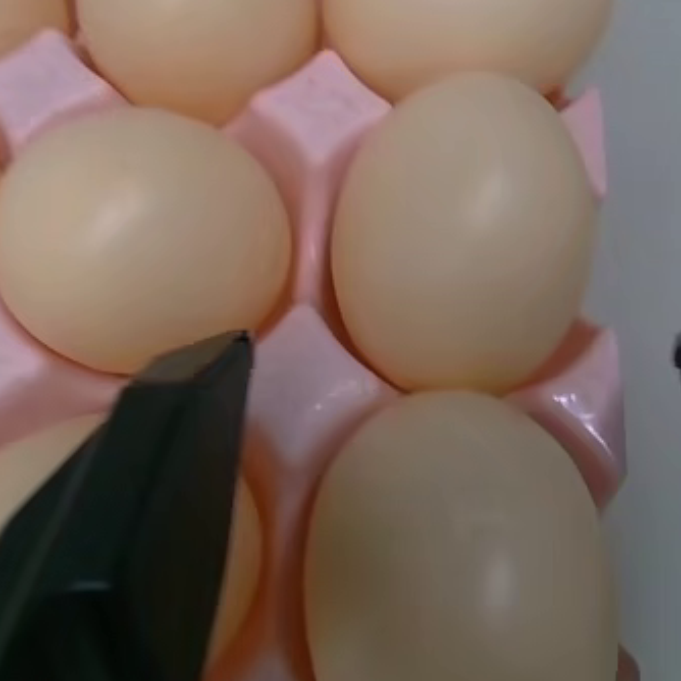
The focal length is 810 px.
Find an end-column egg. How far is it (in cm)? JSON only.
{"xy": [461, 580], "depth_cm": 8.7}
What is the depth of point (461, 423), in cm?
10.1
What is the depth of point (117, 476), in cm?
6.6
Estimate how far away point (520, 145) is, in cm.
10.2
